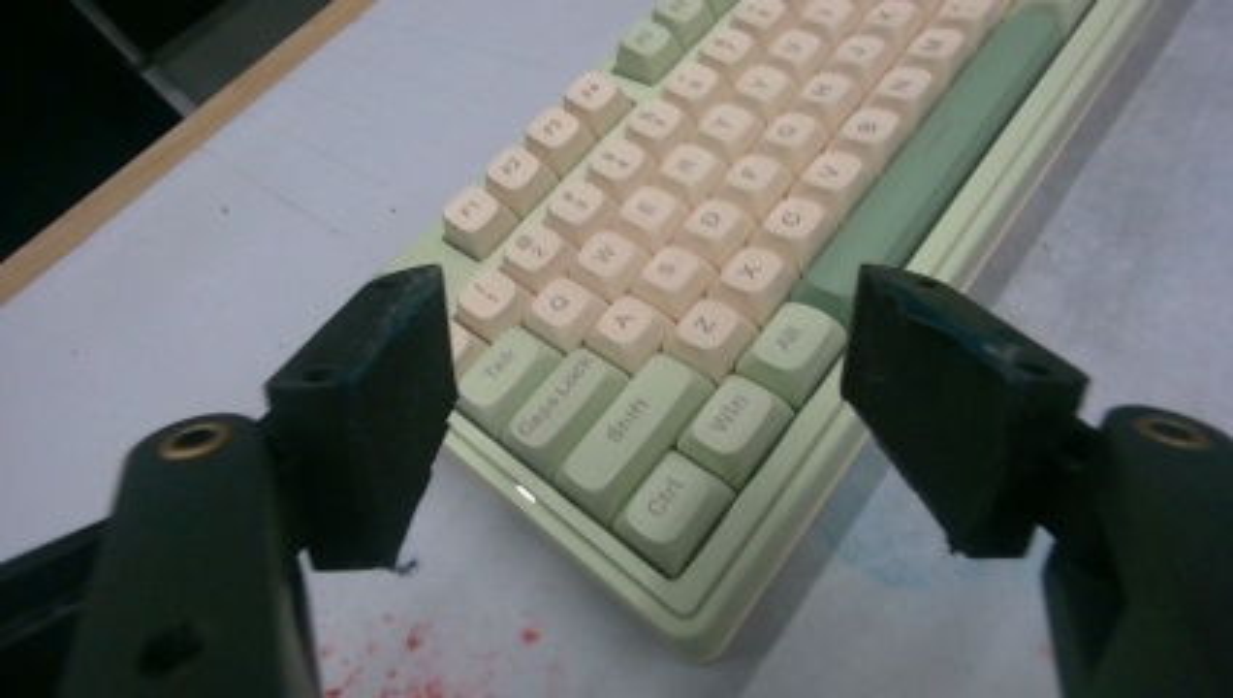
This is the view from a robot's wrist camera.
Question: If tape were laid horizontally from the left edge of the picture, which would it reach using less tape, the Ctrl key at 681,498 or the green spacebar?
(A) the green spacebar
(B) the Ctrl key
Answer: (B)

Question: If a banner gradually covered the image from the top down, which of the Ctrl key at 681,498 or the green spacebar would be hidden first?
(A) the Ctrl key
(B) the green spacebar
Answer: (B)

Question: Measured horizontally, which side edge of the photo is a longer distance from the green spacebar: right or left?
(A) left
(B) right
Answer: (A)

